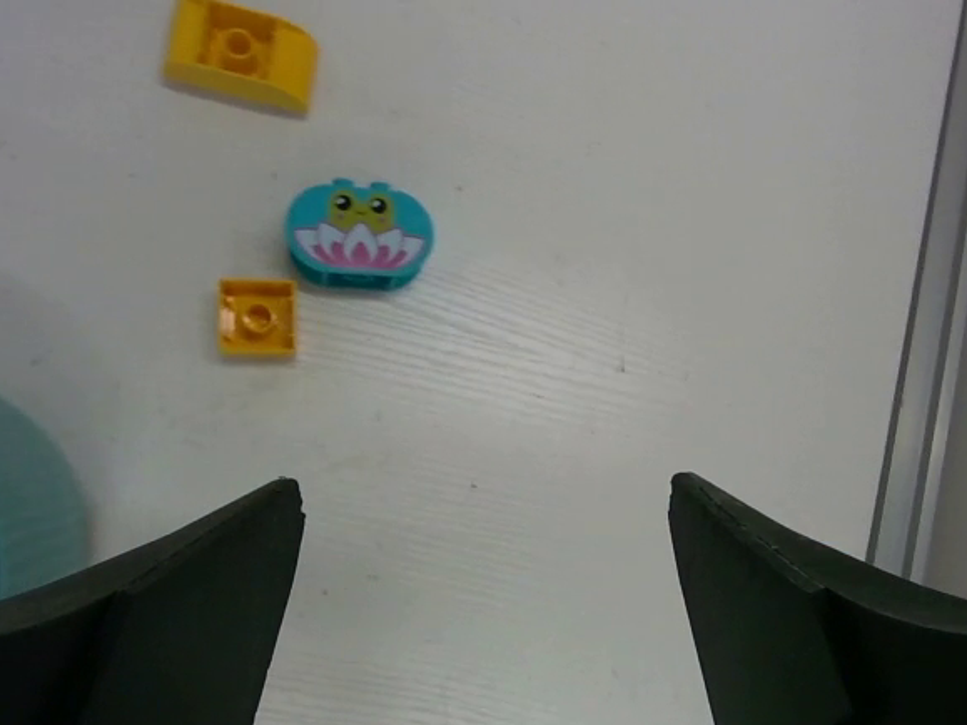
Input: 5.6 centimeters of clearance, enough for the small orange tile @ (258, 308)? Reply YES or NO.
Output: YES
